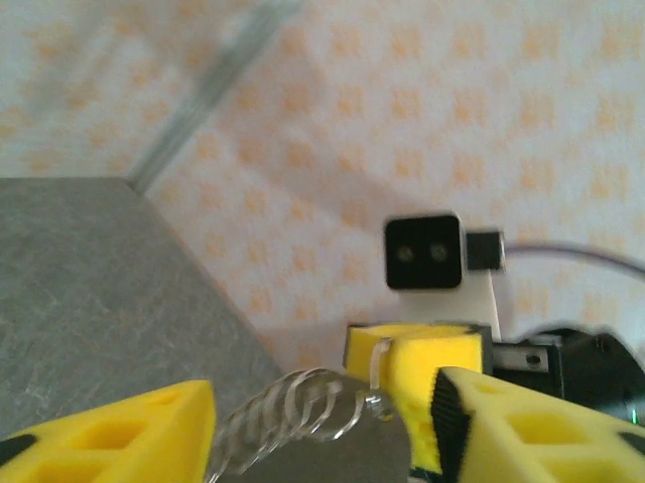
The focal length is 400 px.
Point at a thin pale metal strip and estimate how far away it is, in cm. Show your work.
Pixel: (269, 15)
Edges: (202, 82), (221, 98)
Size in pixels = √((221 - 202)² + (98 - 82)²) = 25 px
Real size ≈ 4.2 cm
Distance from the camera = focal length · real size / size in pixels = 400 · 4.2 / 25 = 67.2 cm
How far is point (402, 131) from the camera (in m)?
0.633
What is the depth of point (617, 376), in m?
0.217
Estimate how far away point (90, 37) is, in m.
0.486
